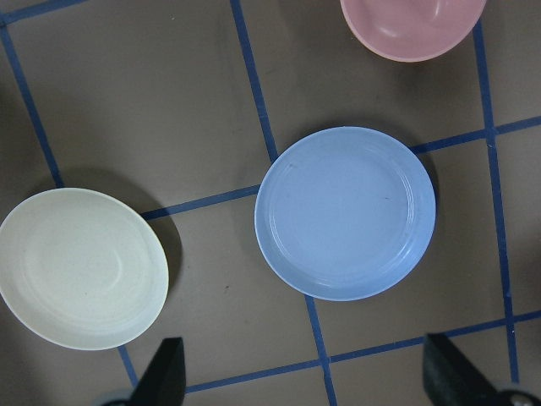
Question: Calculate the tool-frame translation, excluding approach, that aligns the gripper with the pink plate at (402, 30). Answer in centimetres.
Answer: To line the gripper up with the pink plate at (402, 30) in its own frame, it should move 12.3 centimetres to the right and 21.5 centimetres up.

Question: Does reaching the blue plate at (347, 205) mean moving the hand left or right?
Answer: Confirmed: right.

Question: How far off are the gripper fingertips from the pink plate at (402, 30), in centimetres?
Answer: Around 36.4 centimetres to the pink plate at (402, 30).

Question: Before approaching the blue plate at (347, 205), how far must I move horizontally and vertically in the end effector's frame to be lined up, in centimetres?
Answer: It's 7.4 centimetres to the right and 2.8 centimetres up.

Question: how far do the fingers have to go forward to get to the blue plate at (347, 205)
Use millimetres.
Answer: The blue plate at (347, 205) is 301 millimetres ahead.

